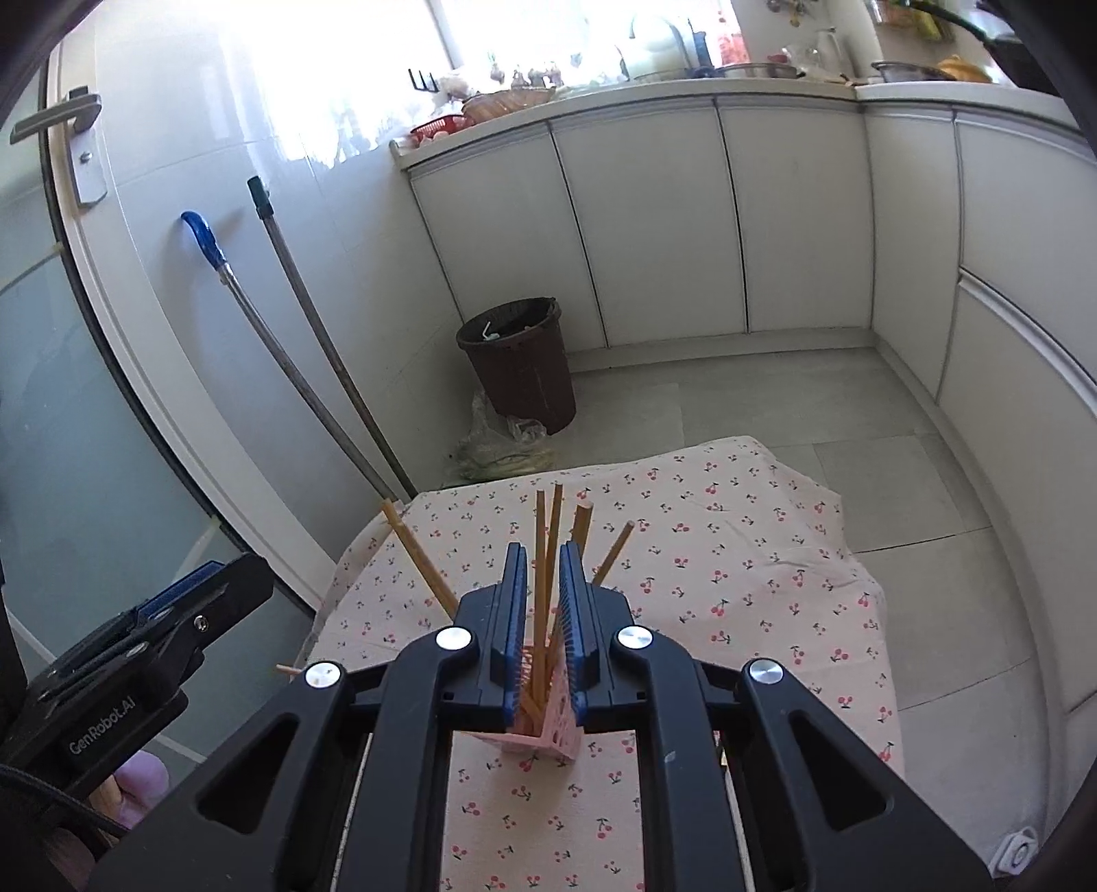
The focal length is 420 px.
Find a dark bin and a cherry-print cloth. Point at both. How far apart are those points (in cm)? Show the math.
Dark bin: at (520, 366), depth: about 94.6 cm
Cherry-print cloth: at (737, 562), depth: about 37.2 cm
Offset across the image: about 38.6 cm
Depth offset = 94.6 - 37.2 = 57.4 cm
Straight-line distance = sqrt(offset across the image^2 + depth offset^2) = sqrt(38.6^2 + 57.4^2) = 69.2 cm
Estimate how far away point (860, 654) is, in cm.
26.0
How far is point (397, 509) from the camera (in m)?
0.636
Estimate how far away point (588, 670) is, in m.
0.073
